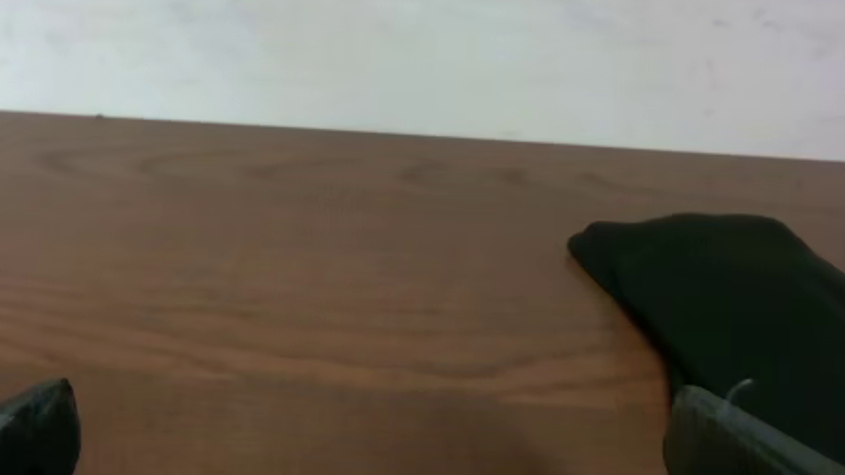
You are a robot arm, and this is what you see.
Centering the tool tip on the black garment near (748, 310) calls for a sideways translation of 225 millimeters right.
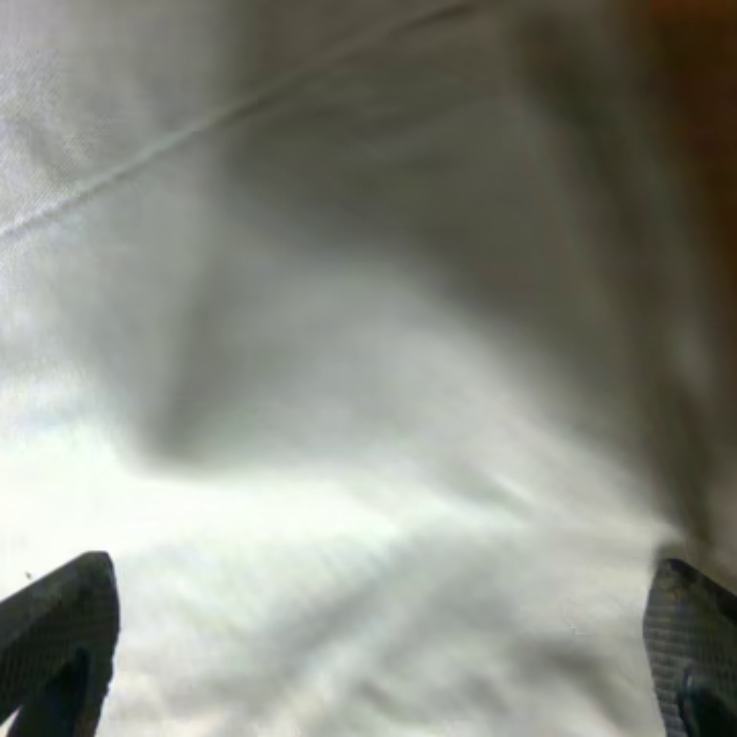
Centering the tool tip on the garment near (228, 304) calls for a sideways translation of 27 millimeters left.
